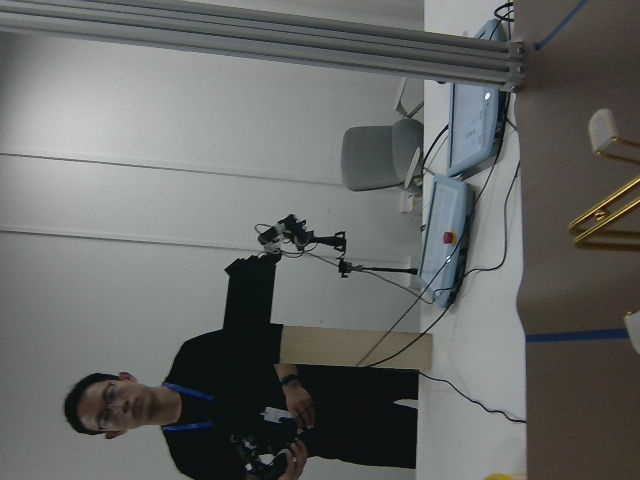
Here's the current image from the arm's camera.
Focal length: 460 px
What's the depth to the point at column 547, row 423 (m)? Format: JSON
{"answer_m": 0.584}

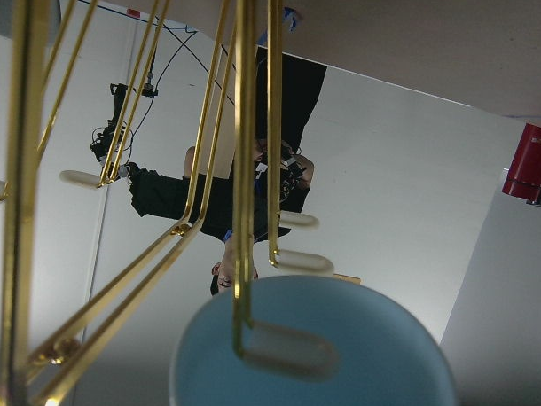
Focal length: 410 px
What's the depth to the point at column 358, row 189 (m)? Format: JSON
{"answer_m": 2.648}

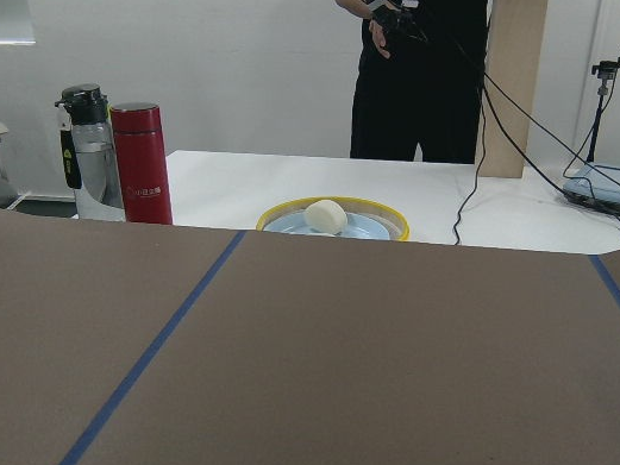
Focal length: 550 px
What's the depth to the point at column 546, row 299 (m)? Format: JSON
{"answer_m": 0.519}

